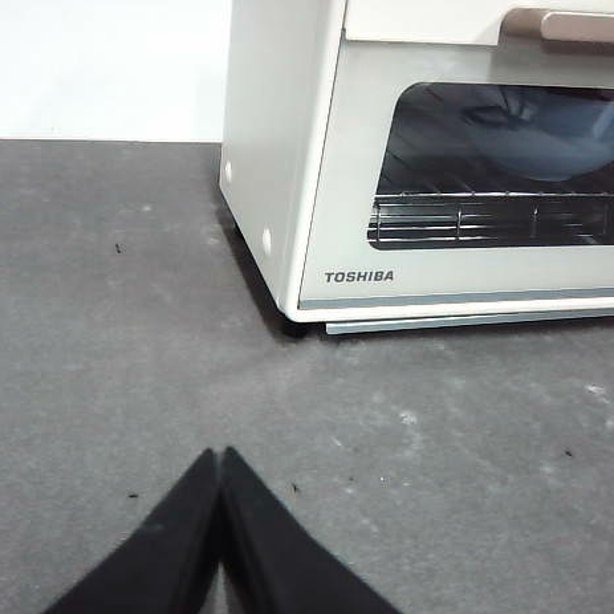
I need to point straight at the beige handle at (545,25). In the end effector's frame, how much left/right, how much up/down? 13.5 cm right / 9.8 cm up
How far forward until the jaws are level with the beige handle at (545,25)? approx. 17.5 cm
